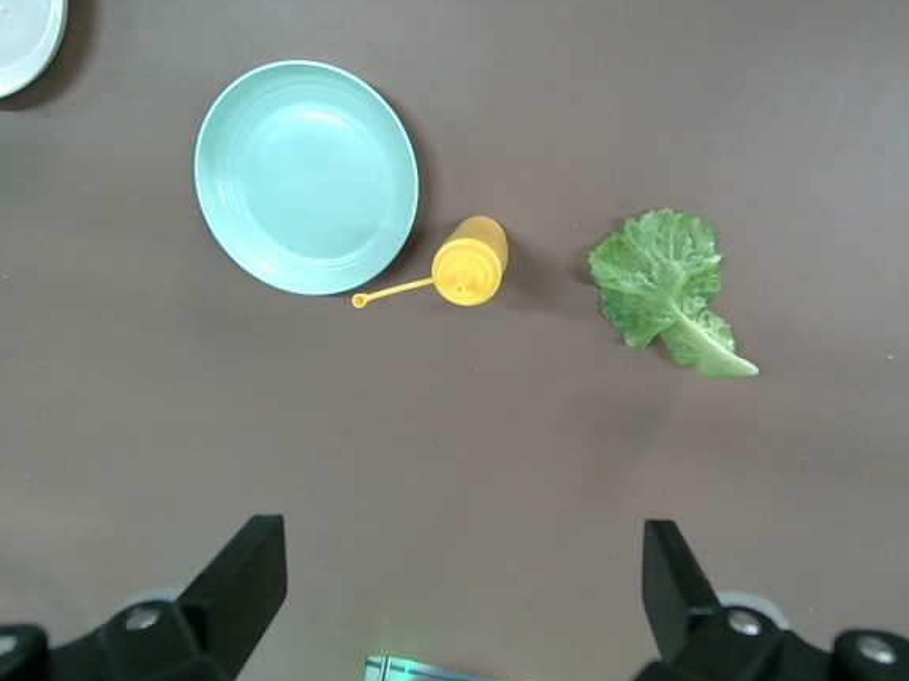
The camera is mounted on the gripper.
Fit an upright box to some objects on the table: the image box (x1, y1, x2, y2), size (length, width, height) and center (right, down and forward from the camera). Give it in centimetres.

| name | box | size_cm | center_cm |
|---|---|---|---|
| yellow plastic bottle | [353, 216, 509, 308] | [10.1, 4.8, 15.1] | [-0.6, -6.9, 48.2] |
| green lettuce leaf | [590, 209, 757, 378] | [15.1, 10.9, 3.7] | [18.5, -3.5, 52.3] |
| turquoise plate | [194, 62, 419, 294] | [19.3, 19.2, 2.3] | [-12.7, -14.1, 54.8] |

